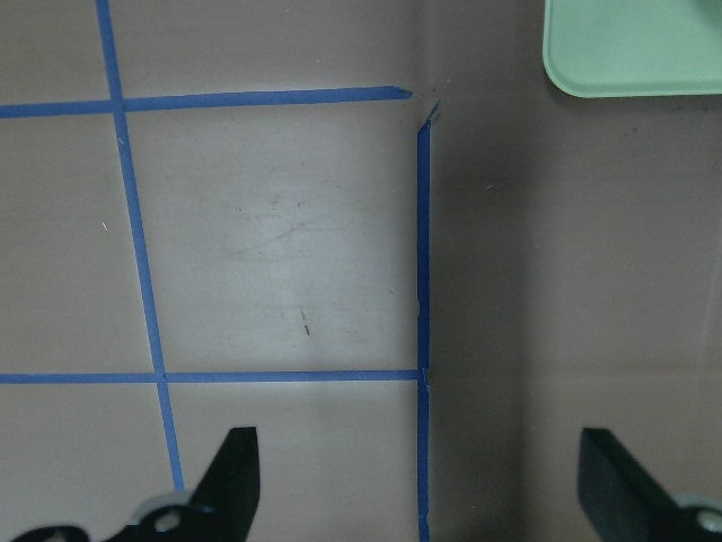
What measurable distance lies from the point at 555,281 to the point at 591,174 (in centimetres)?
9.1

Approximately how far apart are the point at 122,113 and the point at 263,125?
0.113 metres

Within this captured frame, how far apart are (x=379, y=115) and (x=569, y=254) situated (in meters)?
0.192

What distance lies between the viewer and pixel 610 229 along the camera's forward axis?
0.424 m

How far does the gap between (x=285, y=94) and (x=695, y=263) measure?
1.175ft

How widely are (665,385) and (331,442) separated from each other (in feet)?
0.995

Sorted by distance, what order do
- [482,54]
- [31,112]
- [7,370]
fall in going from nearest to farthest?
1. [482,54]
2. [31,112]
3. [7,370]

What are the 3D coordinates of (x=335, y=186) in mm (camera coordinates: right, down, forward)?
(-23, -70, 424)

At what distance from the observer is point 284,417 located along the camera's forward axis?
0.486 metres

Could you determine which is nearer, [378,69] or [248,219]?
[378,69]

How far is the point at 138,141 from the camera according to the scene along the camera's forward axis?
42.2cm

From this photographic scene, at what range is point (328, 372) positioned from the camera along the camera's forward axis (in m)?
0.471

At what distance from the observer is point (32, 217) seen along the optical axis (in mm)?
443

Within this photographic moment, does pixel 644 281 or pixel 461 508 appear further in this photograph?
pixel 461 508

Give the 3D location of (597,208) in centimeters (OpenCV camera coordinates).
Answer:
(18.7, -5.2, 42.0)

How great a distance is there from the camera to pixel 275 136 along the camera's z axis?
41.5 centimetres

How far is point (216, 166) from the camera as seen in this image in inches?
16.69

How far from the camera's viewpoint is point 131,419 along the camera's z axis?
494mm

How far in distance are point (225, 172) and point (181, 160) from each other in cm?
3.7

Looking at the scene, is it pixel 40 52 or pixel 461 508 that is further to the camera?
pixel 461 508

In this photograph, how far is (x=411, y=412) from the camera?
1.571ft

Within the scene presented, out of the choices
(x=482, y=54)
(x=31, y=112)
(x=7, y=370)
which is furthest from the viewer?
(x=7, y=370)

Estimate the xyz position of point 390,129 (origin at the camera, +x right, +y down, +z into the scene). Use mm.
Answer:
(21, -113, 410)
